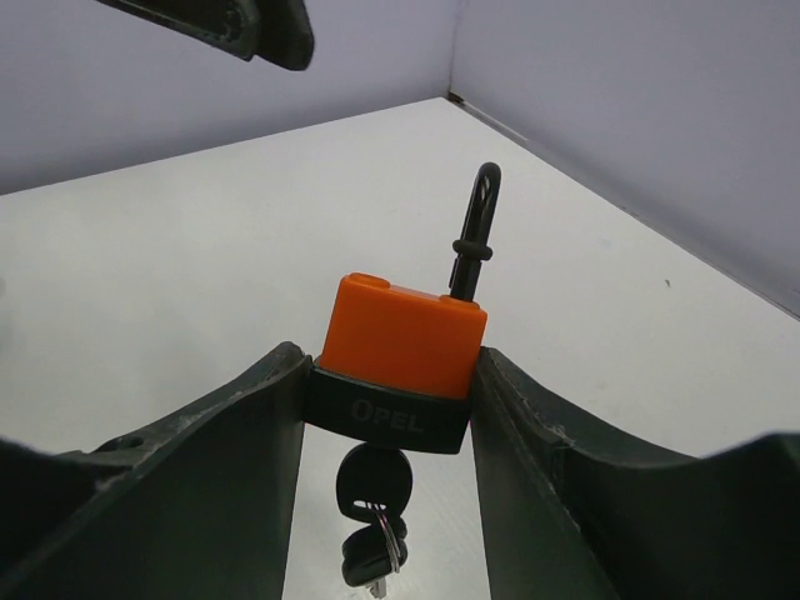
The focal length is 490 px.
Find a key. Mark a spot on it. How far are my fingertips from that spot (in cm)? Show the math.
Where the fingertips would meet: pixel (388, 357), depth ~ 14.9 cm
Key: pixel (373, 478), depth ~ 13.6 cm
Ahead = object depth - fingertip depth = 13.6 - 14.9 = -1.3 cm
Right of the fingertips ~ -0.4 cm
Down from the fingertips ~ 3.2 cm
Distance = sqrt(ahead**2 + right**2 + down**2) = sqrt((-1.3)**2 + (-0.4)**2 + 3.2**2) = 3.5 cm
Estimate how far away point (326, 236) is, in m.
0.566
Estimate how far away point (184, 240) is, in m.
0.553
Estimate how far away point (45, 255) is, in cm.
52.8
